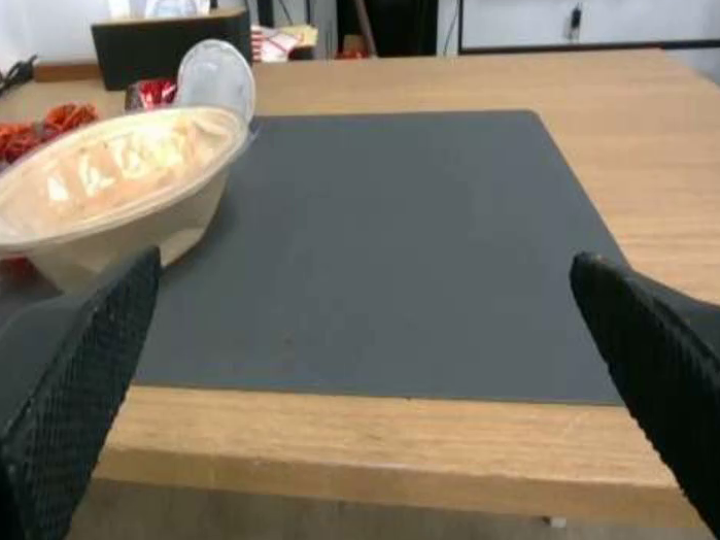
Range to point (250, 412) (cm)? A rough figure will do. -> 27 cm
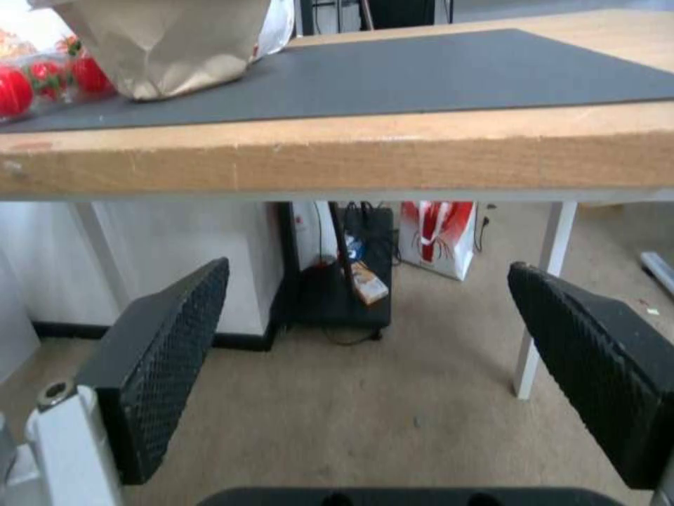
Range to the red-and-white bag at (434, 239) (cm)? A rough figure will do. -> 131 cm
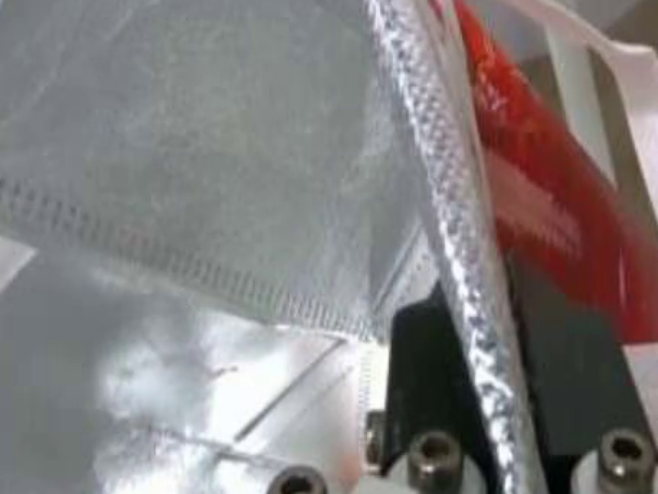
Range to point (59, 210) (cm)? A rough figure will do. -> 22 cm
